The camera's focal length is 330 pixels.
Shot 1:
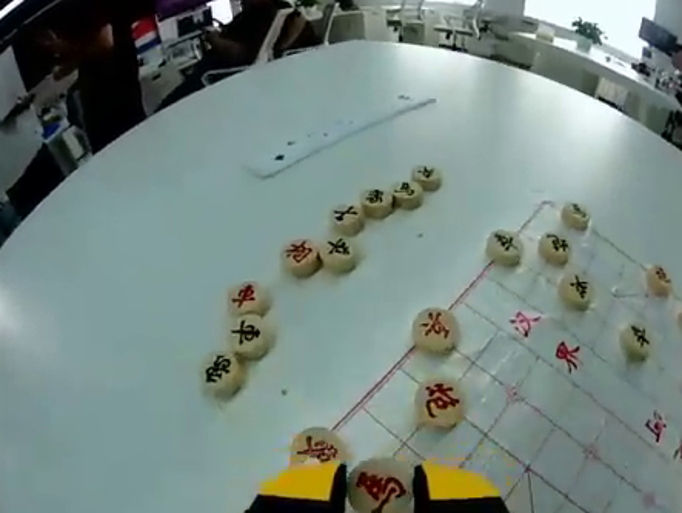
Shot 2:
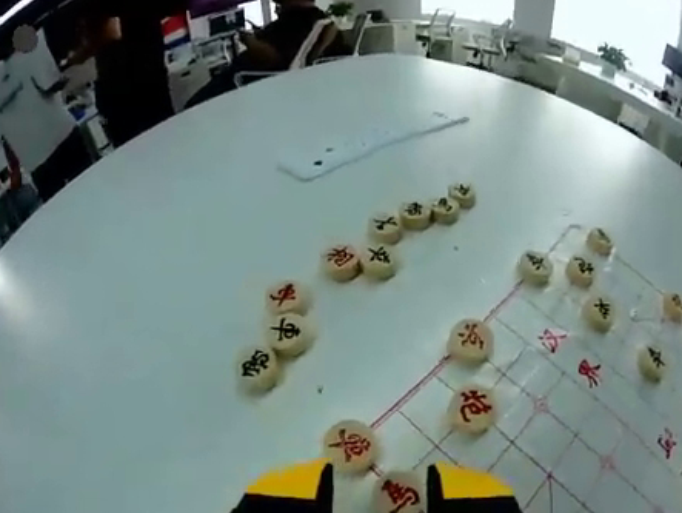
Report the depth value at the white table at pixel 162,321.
Around 22.2 cm.
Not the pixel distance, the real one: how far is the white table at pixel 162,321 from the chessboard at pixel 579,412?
Around 29.8 cm.
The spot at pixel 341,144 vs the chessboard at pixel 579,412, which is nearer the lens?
The chessboard at pixel 579,412.
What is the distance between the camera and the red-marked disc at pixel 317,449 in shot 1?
Around 13.4 cm.
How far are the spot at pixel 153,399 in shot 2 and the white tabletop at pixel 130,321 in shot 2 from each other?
Around 8.4 cm.
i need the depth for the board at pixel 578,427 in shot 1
Around 12.5 cm.
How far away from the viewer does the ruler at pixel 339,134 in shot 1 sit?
Around 37.1 cm.
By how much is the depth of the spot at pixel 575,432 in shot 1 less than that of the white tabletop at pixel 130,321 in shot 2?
10.3 cm.
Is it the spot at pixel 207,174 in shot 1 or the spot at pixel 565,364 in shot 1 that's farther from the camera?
The spot at pixel 207,174 in shot 1.
